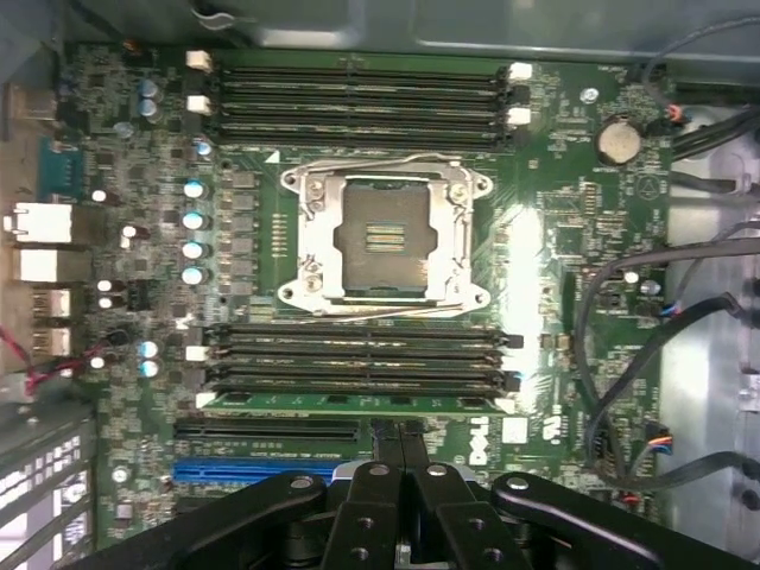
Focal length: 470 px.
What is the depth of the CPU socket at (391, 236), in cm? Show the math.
Physical span ≈ 8.4 cm
Edges: (298, 236), (470, 236)
Span in pixels = 470 - 298 = 172 px
Distance = focal length * physical span / span in pixels = 470 * 8.4 / 172 = 23.0 cm
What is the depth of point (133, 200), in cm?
22.8
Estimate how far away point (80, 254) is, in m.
0.219
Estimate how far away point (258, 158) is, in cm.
22.9
